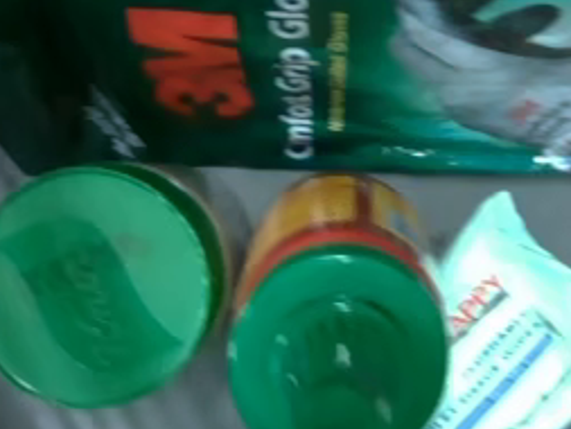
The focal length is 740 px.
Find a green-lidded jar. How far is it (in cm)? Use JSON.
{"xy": [339, 333], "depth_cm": 14.0}
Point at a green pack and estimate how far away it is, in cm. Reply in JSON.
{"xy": [262, 14], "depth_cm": 19.2}
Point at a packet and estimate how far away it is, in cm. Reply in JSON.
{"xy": [545, 346], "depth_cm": 25.8}
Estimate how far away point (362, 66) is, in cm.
21.2
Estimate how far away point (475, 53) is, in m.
0.208
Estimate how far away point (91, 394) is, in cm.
19.4
